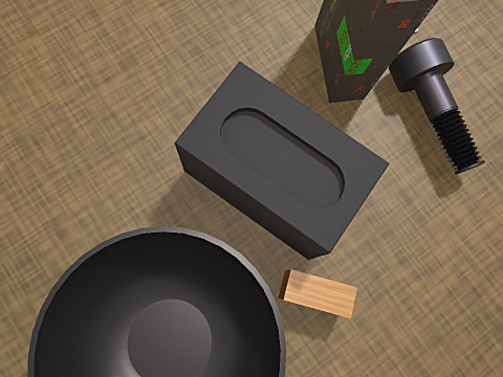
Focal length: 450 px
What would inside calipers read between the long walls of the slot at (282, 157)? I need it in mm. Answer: 30 millimetres.
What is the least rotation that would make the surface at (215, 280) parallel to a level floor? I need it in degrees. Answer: 46 deg.
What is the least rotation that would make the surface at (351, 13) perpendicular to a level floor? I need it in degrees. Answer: 0 deg.
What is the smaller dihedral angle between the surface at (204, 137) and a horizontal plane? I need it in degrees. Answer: 0 deg.
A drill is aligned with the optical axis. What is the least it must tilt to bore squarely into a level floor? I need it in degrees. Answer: 13 deg.
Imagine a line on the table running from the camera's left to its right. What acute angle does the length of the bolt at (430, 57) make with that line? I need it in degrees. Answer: 69 deg.
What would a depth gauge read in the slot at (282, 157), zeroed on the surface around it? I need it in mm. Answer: 5 millimetres.
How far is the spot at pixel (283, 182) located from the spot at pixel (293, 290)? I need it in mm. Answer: 65 millimetres.
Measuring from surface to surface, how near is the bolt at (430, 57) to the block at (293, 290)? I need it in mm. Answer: 101 millimetres.
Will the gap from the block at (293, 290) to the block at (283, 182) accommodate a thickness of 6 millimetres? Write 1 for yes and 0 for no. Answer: 1
